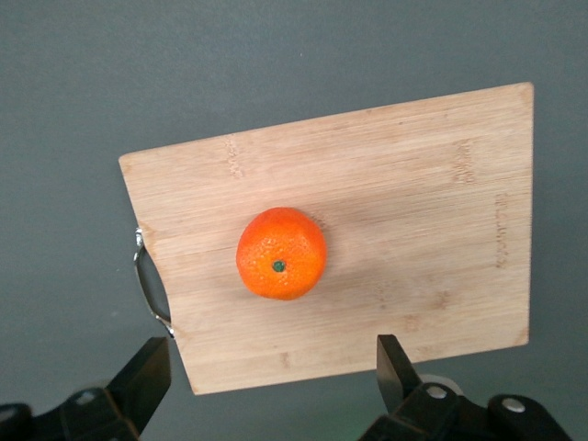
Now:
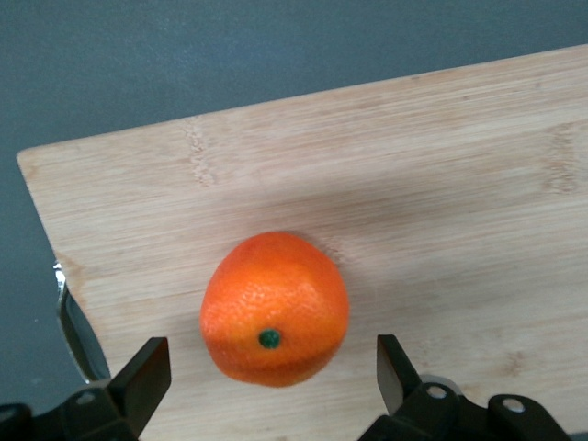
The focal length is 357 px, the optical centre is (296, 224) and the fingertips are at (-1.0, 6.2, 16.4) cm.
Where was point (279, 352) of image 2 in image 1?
[284, 274]
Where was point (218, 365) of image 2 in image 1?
[246, 285]
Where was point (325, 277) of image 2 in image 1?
[312, 231]
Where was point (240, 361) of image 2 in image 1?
[260, 279]
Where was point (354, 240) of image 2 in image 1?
[332, 213]
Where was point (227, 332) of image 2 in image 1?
[254, 261]
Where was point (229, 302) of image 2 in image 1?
[255, 244]
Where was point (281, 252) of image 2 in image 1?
[286, 216]
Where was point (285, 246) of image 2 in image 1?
[288, 213]
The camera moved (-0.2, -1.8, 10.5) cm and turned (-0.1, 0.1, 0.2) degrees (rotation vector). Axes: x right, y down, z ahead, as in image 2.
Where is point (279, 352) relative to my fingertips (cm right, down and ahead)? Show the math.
Same point in image 1: (284, 274)
Lens distortion: small
With the camera's turn undone = (284, 274) rotated by (0.1, -0.1, -0.2) degrees = (284, 273)
Shift in y = 273 - 352 = -79 px
Pixels from centre = 273 - 224 = 49 px
Depth = (focal length × move down - pixels from centre × move ahead) / shift = (357 × (-1.8) - 49 × 10.5) / (-79) = (-642.6 - 514.5) / (-79) = -1157.1 / (-79) = 14.6 cm
Right of the camera = (x - centre x) × depth / focal length = (279 - 296) × 14.6 / 357 = -0.7 cm
Down from the camera = (y - centre y) × depth / focal length = (352 - 224) × 14.6 / 357 = 5.2 cm
From the fingertips = (right, down, depth) - fingertips = (-0.7, 5.2, 14.6) - (-1.0, 6.2, 16.4) = (0.3, -1.0, -1.8) cm
Between the fingers? maybe
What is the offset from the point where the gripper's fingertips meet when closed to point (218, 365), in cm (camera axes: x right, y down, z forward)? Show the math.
Same point in image 1: (246, 285)
Lens distortion: small
With the camera's turn undone = (246, 285) rotated by (0.1, -0.1, -0.2) degrees = (246, 285)
Shift in y = 285 - 365 = -80 px
Pixels from centre = 285 - 224 = 61 px
Depth = (focal length × move down - pixels from centre × move ahead) / shift = (357 × (-1.8) - 61 × 10.5) / (-80) = (-642.6 - 640.5) / (-80) = -1283.1 / (-80) = 16.0 cm
Right of the camera = (x - centre x) × depth / focal length = (218 - 296) × 16.0 / 357 = -3.5 cm
Down from the camera = (y - centre y) × depth / focal length = (365 - 224) × 16.0 / 357 = 6.3 cm
From the fingertips = (right, down, depth) - fingertips = (-3.5, 6.3, 16.0) - (-1.0, 6.2, 16.4) = (-2.5, 0.1, -0.4) cm
Between the fingers? maybe
